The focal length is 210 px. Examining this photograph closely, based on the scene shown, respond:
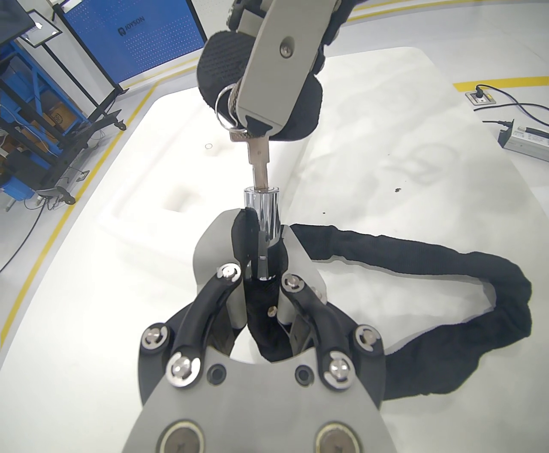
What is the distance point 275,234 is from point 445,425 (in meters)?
0.16

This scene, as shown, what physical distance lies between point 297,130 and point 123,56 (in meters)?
3.69

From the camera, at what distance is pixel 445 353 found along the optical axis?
5.09 inches

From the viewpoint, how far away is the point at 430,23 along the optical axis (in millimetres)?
1479

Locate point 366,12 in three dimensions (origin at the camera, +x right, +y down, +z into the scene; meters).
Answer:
(1.060, -2.224, 1.897)

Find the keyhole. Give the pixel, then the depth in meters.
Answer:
[262,187], 0.114 meters

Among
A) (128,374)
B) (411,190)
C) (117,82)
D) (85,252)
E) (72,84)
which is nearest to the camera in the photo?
(128,374)

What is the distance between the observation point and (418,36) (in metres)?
1.42

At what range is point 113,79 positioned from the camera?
2689mm

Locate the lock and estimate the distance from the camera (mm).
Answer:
(263,214), 110 mm

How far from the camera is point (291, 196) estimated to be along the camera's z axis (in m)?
0.24

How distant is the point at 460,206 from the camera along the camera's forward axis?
0.609 feet

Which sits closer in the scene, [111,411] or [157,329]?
[157,329]

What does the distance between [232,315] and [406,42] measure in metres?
2.28

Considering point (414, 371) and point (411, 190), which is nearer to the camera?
point (414, 371)

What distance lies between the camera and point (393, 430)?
0.394 ft

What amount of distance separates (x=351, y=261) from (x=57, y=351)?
1.079 ft

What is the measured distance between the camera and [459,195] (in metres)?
0.19

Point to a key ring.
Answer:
(223, 107)

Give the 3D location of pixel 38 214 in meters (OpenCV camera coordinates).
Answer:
(-2.062, -0.147, 1.740)
